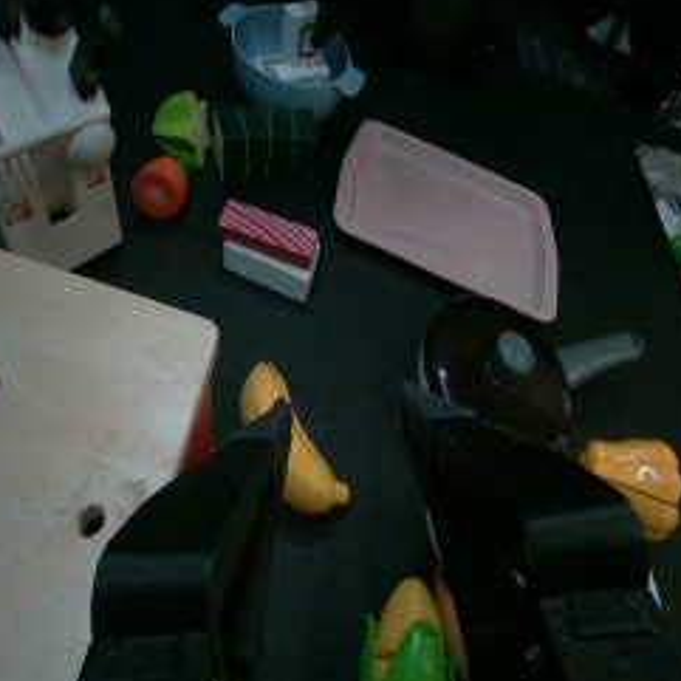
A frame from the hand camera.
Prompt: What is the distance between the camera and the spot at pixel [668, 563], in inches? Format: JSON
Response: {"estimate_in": 13.1}

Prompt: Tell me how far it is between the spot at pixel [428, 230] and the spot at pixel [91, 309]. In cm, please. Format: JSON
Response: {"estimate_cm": 32.1}

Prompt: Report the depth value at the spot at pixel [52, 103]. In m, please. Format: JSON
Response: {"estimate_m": 0.271}

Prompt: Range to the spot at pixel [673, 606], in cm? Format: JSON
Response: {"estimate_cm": 31.7}

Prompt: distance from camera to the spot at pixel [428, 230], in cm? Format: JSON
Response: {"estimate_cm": 44.5}

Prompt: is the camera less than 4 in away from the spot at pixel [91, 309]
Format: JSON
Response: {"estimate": false}

